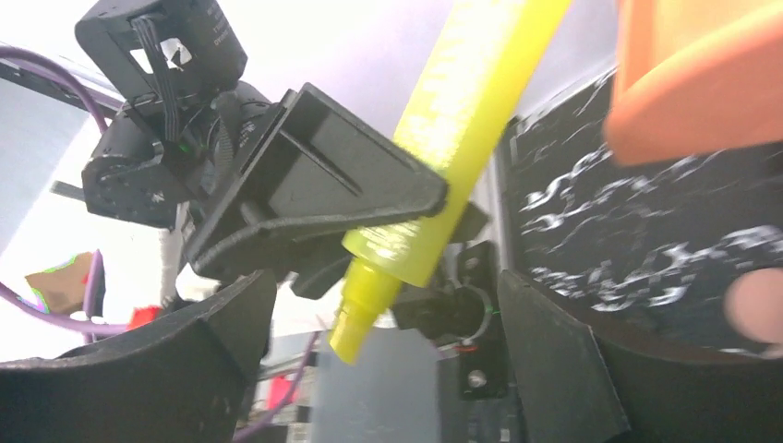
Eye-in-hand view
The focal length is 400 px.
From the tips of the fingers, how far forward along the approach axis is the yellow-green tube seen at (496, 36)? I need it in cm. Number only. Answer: 6.9
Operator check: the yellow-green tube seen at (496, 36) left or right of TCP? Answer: right
